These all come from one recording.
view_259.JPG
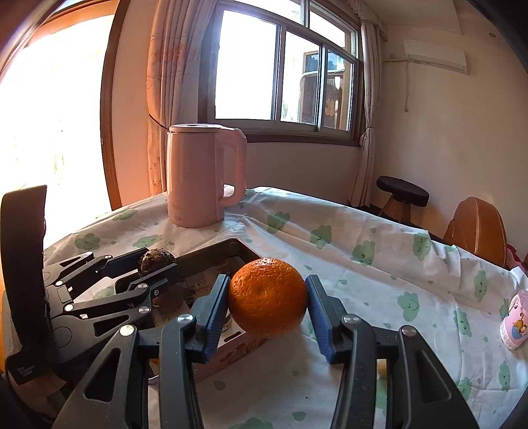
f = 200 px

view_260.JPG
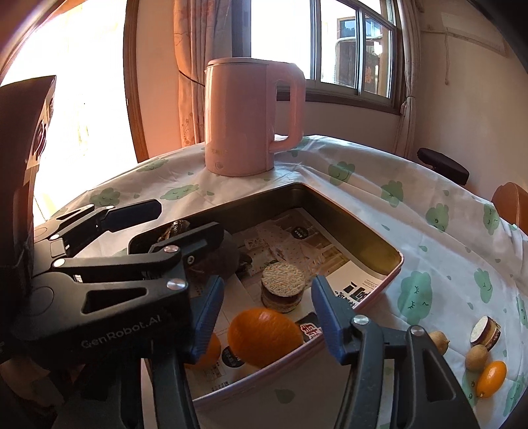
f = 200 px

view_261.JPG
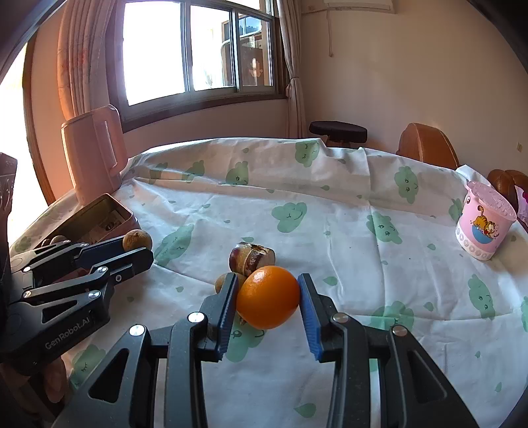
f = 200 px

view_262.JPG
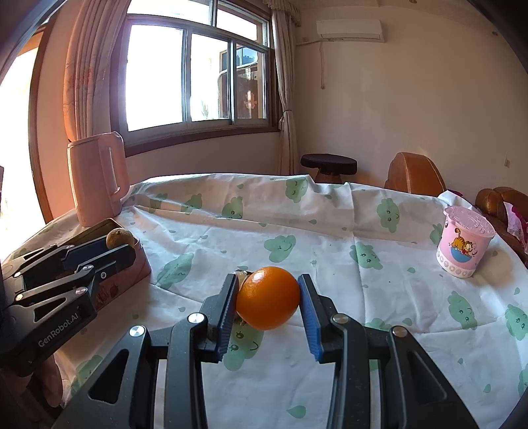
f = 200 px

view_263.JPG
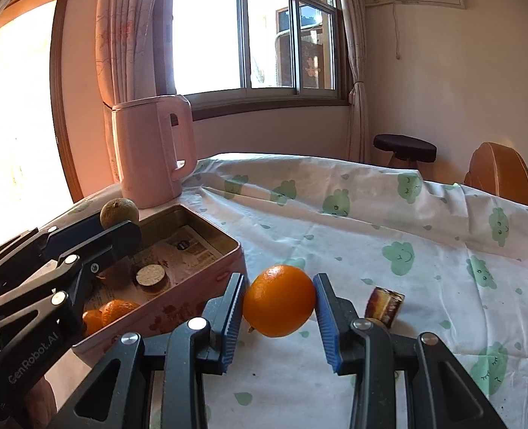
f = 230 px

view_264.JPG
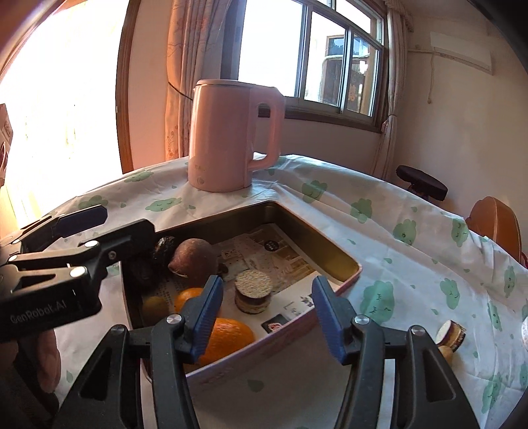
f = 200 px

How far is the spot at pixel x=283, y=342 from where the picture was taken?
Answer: 13.4 cm
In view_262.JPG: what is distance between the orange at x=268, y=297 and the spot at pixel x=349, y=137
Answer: 241.5 cm
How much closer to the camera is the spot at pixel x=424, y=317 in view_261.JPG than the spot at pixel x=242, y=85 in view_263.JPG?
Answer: 120.5 cm
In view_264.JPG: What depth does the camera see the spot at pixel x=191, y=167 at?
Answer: 37.2 cm
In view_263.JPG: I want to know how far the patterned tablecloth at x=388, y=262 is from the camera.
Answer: 24.3 cm
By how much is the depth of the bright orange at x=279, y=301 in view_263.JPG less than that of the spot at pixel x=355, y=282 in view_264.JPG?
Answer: 7.3 cm
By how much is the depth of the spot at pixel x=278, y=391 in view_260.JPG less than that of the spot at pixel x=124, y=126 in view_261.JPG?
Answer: 74.8 cm
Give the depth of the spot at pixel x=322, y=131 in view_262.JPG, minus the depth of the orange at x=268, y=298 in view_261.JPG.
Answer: 208.3 cm
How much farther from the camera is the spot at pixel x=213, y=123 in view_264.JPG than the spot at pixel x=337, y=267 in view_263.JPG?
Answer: 7.0 cm
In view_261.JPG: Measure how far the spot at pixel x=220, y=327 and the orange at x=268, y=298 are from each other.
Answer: 3.3 cm
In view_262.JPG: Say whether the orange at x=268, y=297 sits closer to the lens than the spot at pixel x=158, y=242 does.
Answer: yes
